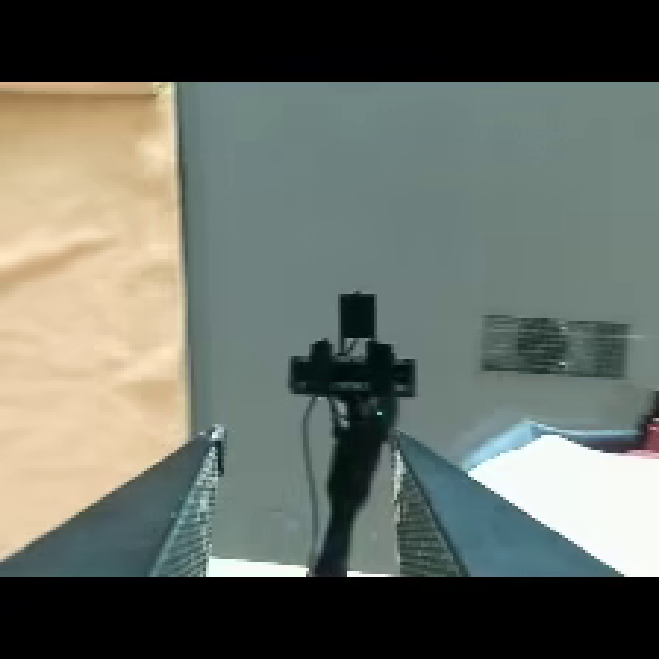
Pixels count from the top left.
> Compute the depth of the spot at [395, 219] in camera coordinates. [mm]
Measured from the camera, the spot at [395, 219] is 417 millimeters away.
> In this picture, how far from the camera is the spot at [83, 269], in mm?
In this image, the depth of the spot at [83, 269] is roughly 424 millimeters.
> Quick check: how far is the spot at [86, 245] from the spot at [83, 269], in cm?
The distance of the spot at [86, 245] from the spot at [83, 269] is about 1.5 centimeters.
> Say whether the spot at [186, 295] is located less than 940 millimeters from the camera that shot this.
yes
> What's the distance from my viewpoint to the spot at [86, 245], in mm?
From the viewpoint of this photo, the spot at [86, 245] is 424 millimeters away.
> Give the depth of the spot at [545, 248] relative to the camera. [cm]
Measured from the camera, the spot at [545, 248] is 41.4 centimeters away.
